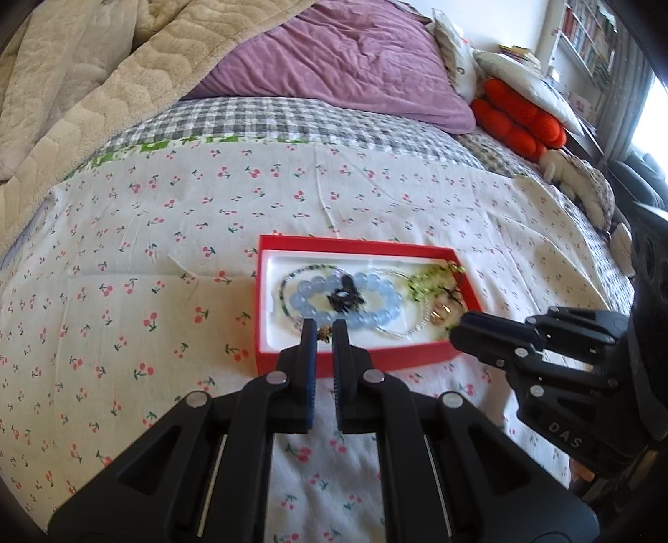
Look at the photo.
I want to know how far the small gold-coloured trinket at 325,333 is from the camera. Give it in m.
Estimated at 0.157 metres.
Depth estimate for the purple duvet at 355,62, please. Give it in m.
I'd say 0.463 metres.
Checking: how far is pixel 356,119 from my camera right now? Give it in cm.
42.3 centimetres, roughly.
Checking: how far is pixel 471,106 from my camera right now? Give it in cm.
70.3 centimetres or so.
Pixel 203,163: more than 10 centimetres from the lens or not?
yes
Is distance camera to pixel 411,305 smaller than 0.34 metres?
yes
